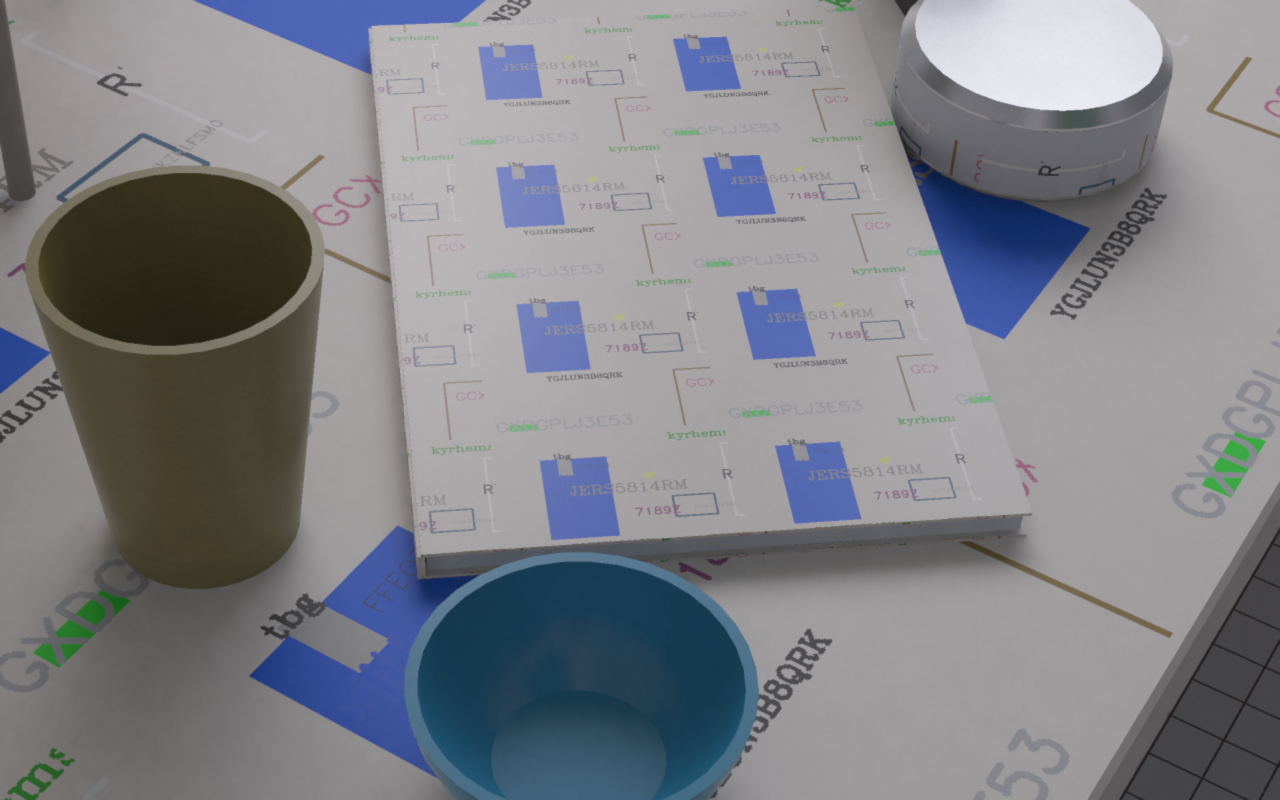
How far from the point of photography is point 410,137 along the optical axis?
73.3 centimetres

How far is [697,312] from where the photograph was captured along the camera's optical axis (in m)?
0.680

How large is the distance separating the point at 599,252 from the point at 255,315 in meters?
0.126

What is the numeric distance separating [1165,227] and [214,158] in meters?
0.293

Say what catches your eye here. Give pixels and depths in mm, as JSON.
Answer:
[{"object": "can", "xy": [1031, 93], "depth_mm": 720}, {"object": "book", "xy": [671, 296], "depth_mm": 684}]

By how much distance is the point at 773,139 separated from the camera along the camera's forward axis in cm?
74.1

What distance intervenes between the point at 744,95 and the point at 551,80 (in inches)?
2.42

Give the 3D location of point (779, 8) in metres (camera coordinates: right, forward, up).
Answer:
(0.047, 0.810, 0.133)

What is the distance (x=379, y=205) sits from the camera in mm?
723

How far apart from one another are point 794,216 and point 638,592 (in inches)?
6.91

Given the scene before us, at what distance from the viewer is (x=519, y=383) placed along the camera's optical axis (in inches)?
25.77

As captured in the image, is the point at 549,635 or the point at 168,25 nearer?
the point at 549,635

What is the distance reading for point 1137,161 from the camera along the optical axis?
0.740m

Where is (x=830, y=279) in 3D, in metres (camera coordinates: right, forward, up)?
(0.055, 0.693, 0.035)

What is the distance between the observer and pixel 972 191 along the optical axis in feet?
2.431

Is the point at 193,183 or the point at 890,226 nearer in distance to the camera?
the point at 193,183

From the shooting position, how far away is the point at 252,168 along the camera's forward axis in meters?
0.733

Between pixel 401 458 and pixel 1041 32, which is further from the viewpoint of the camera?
pixel 1041 32
